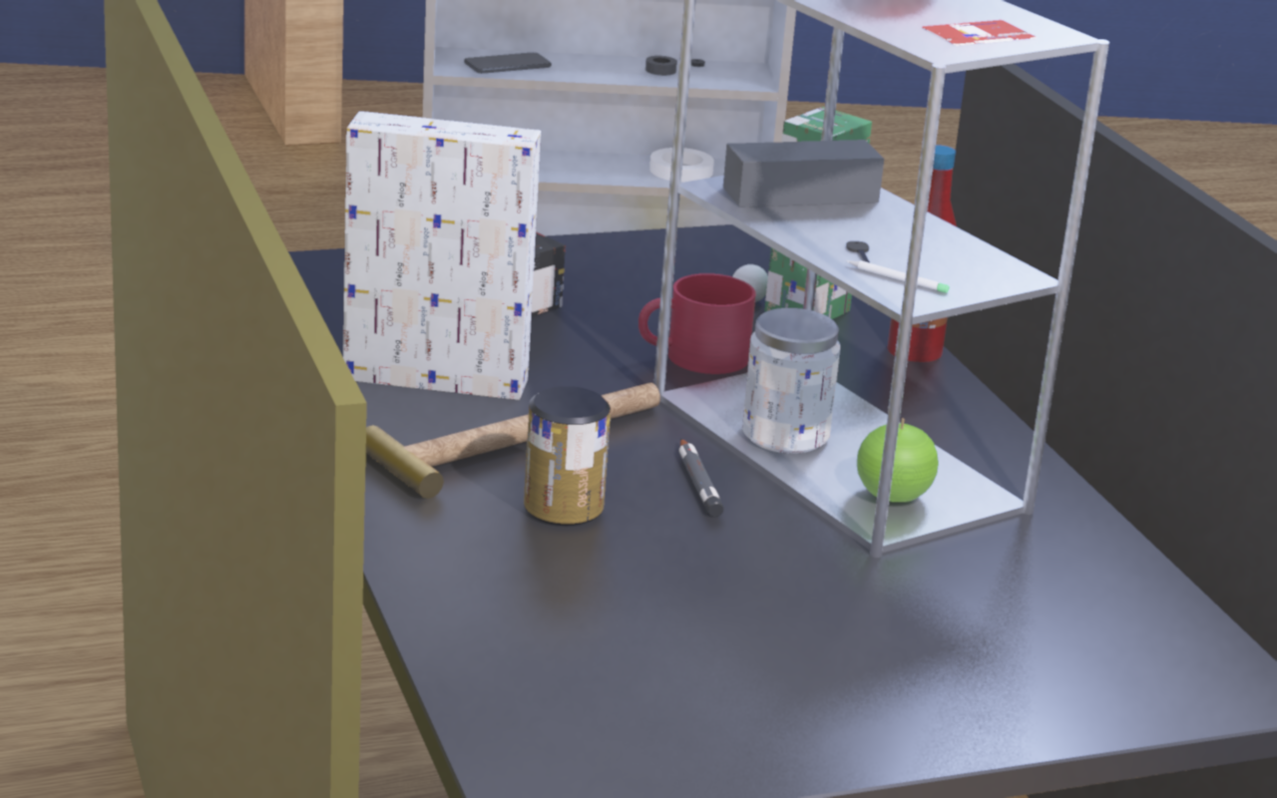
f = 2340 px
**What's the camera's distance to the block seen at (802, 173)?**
Seen from the camera, the block seen at (802, 173) lies at a depth of 7.4 ft.

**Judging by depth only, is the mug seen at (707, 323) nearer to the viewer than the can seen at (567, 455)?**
No.

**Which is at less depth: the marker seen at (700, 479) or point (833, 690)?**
Of the marker seen at (700, 479) and point (833, 690), the camera is closer to point (833, 690).

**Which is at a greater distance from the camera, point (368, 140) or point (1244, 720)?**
Depth comparison of point (368, 140) and point (1244, 720): the farther is point (368, 140).

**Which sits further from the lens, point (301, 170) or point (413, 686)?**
Of point (413, 686) and point (301, 170), the one with the larger depth is point (301, 170).

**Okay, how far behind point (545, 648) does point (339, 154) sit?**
Taking point (545, 648) as the reference, point (339, 154) is farther away by 9.3 ft.

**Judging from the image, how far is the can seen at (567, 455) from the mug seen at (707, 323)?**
In the real scene, the can seen at (567, 455) and the mug seen at (707, 323) are separated by 1.3 ft, point to point.

